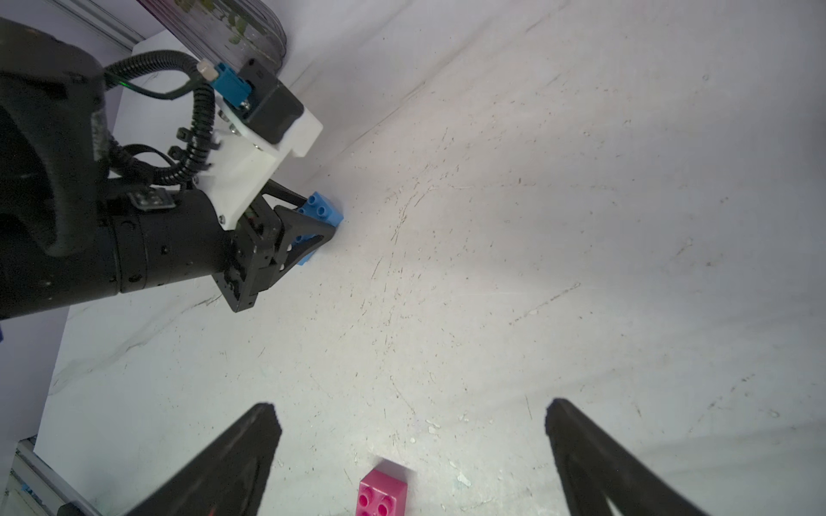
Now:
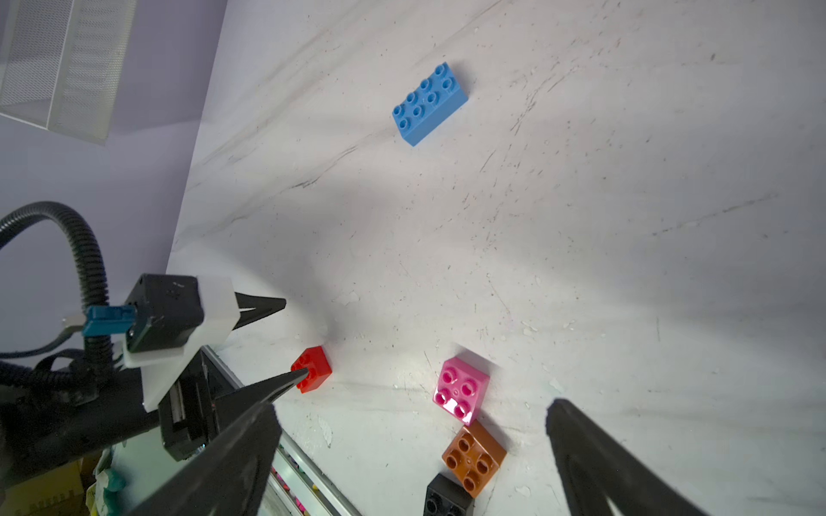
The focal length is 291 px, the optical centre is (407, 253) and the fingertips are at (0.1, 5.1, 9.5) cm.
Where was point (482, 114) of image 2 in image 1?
[366, 226]
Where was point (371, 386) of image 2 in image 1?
out of view
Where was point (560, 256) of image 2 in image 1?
[446, 352]
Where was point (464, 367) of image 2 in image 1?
[382, 480]
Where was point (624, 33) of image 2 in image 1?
[460, 161]
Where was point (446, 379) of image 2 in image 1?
[363, 502]
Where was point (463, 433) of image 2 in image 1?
out of view
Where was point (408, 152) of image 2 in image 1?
[306, 263]
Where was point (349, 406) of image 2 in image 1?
out of view
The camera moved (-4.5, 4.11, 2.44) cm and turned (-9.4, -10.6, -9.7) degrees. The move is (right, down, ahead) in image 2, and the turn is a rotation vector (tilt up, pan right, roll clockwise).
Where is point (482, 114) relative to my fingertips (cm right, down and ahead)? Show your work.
Match in image 1: (366, 226)
Lens distortion: small, but non-square pixels can throw off triangulation
Depth by eye: about 25.5 cm
Right of the camera: about 6.6 cm
Down from the camera: about -11.3 cm
Offset = (right, down, depth) - fingertips = (6.6, -11.3, 25.5) - (0.1, 5.1, 9.5) = (6.5, -16.4, 16.0) cm
Between the fingers? no
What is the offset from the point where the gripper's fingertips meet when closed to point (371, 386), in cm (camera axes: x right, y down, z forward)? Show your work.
Match in image 1: out of view, so can't triangulate
Depth by eye: about 28.4 cm
Right of the camera: about -3.4 cm
Down from the camera: about 12.2 cm
Offset = (right, down, depth) - fingertips = (-3.4, 12.2, 28.4) - (0.1, 5.1, 9.5) = (-3.5, 7.1, 18.9) cm
Between the fingers? no
